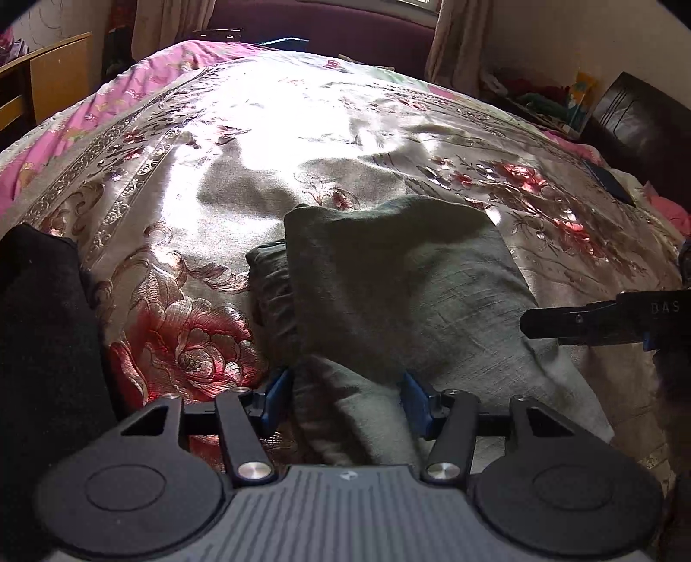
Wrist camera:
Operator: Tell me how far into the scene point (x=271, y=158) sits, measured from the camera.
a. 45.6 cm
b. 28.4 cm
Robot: b
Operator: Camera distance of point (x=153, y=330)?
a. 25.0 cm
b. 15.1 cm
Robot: b
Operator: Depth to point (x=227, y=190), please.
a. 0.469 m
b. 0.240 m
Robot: b
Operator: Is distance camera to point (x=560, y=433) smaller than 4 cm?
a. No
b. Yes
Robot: a
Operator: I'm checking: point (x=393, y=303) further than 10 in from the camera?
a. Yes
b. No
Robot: b
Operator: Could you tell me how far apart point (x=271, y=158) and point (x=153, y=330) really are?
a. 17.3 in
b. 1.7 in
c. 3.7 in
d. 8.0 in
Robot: d
